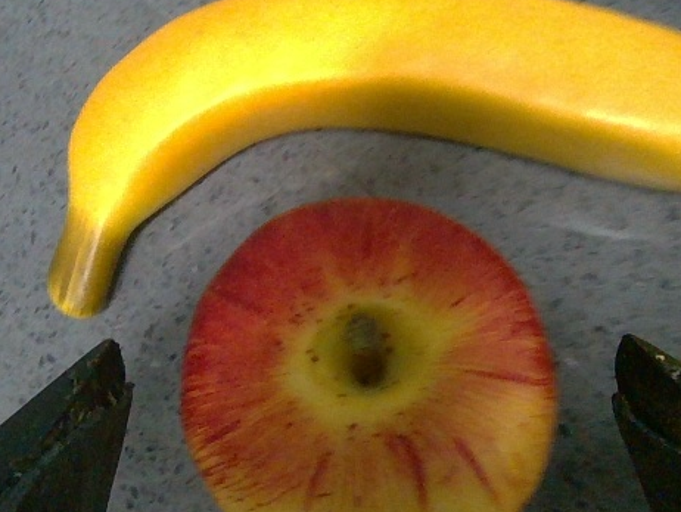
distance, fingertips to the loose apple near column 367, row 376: 0.7 centimetres
